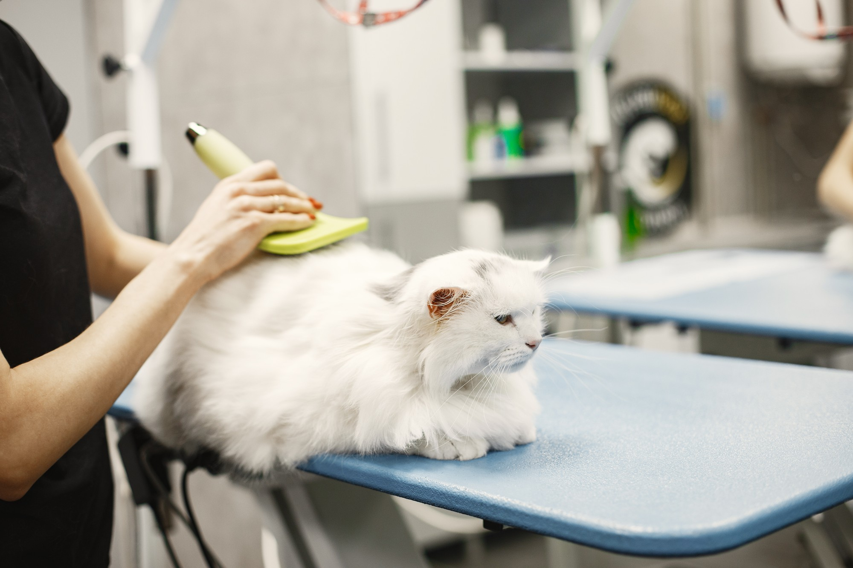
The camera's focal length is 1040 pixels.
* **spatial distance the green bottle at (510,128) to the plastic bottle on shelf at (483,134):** 0.09 meters
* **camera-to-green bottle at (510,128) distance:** 2.93 meters
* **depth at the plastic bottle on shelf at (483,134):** 2.89 meters
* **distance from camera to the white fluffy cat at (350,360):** 1.13 meters
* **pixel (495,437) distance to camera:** 1.13 meters
